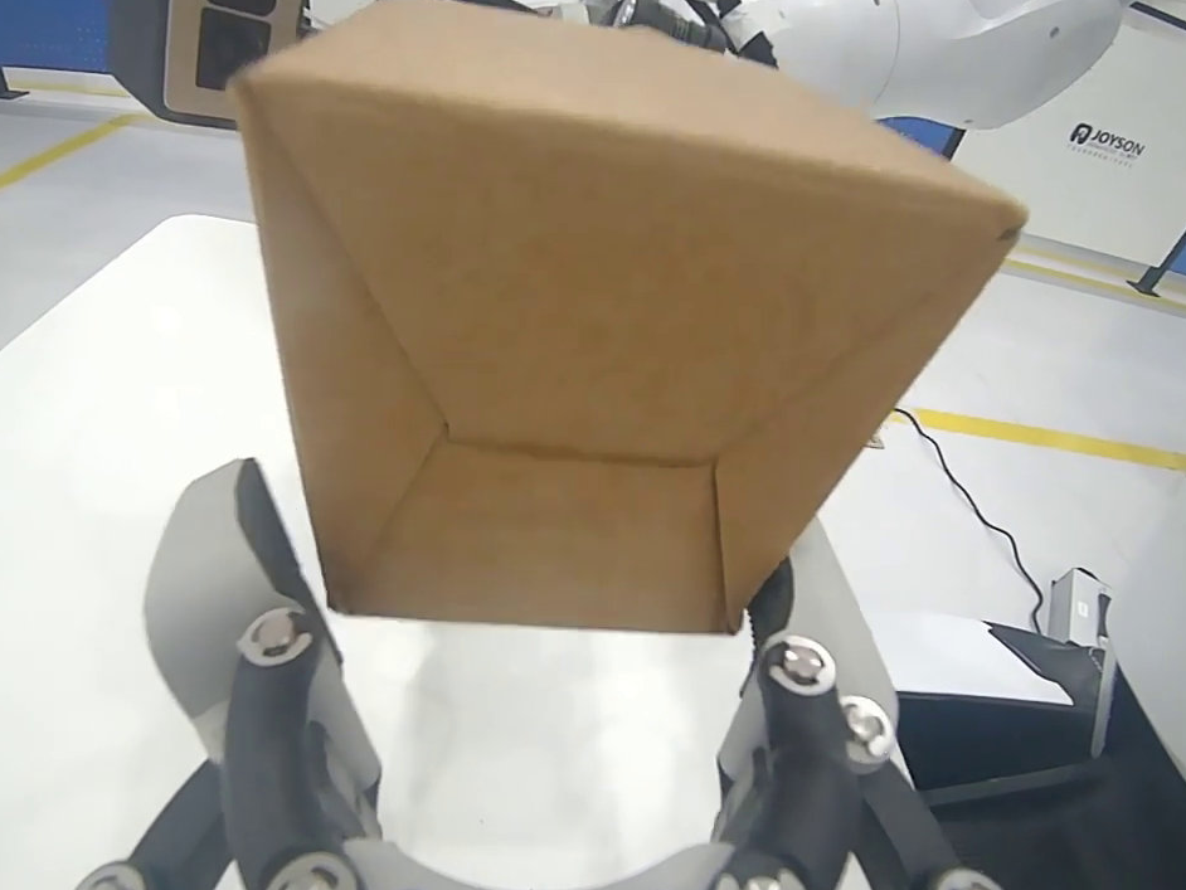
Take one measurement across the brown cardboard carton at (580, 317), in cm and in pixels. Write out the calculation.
Physical span: about 7.6 cm
Opposite edges: (271, 301), (945, 336)
Span in the image = sqrt((945 - 271)^2 + (336 - 301)^2) = 675 px
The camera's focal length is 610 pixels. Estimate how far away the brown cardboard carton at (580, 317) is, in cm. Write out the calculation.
Distance = focal length * physical span / span in the image = 610 * 7.6 / 675 = 6.9 cm
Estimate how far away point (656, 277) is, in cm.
6.3
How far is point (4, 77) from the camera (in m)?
2.613
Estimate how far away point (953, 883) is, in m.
0.070
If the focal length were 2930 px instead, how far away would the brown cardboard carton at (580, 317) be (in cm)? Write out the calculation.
Distance = focal length * physical span / span in the image = 2930 * 7.6 / 675 = 33.0 cm
